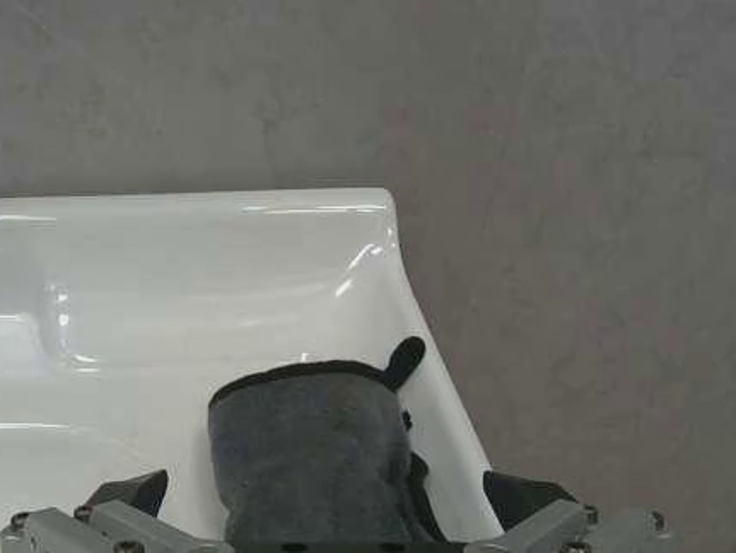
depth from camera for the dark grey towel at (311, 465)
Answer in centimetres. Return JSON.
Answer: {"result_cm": 26.9}
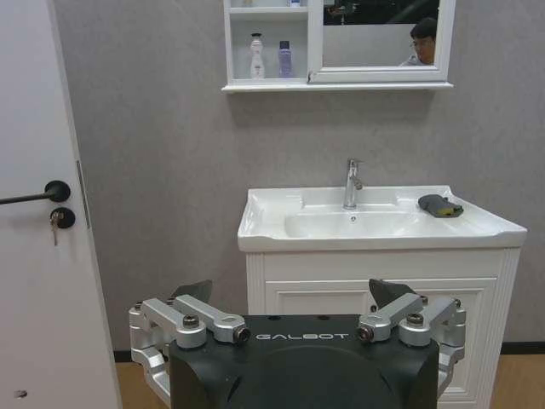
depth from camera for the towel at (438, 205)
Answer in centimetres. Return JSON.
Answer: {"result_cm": 118.3}
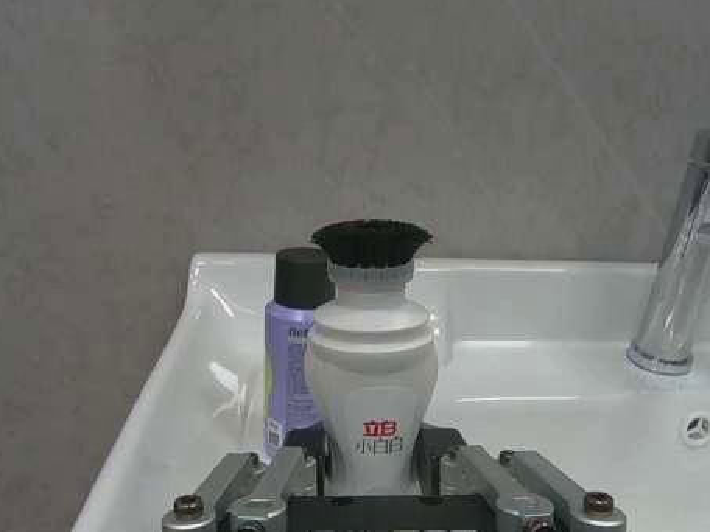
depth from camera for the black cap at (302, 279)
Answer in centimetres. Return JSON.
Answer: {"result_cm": 32.6}
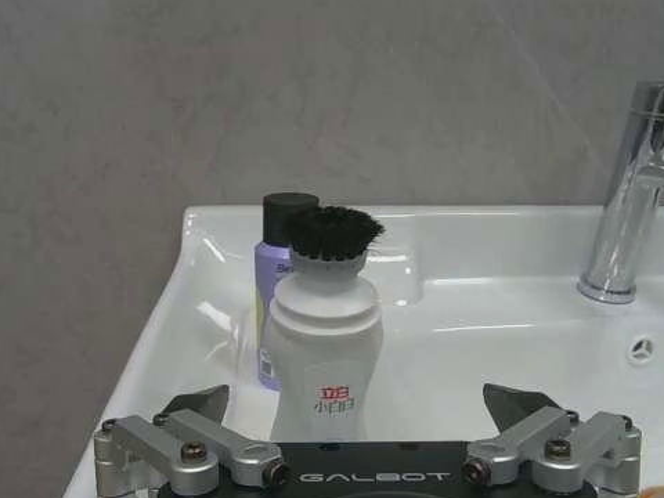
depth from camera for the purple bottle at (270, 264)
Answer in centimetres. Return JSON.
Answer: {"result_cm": 32.1}
